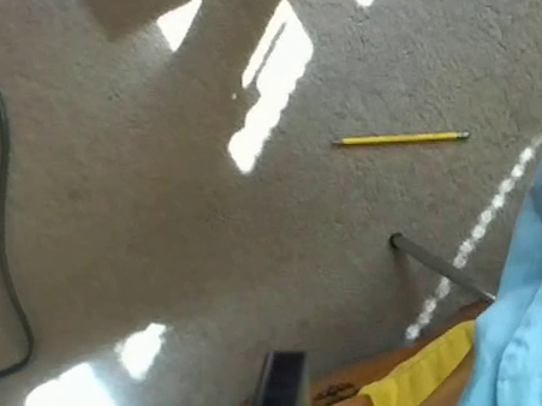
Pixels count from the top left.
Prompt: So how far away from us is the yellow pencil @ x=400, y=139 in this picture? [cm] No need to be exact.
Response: Close to 108 cm.

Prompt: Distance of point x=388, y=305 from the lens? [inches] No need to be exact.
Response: Close to 45 in.

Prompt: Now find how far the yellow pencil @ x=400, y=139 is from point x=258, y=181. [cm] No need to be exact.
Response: 19 cm or so.

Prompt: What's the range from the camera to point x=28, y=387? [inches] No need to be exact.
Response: It's about 52 in away.

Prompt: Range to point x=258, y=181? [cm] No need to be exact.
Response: 115 cm or so.

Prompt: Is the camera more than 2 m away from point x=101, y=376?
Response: No.

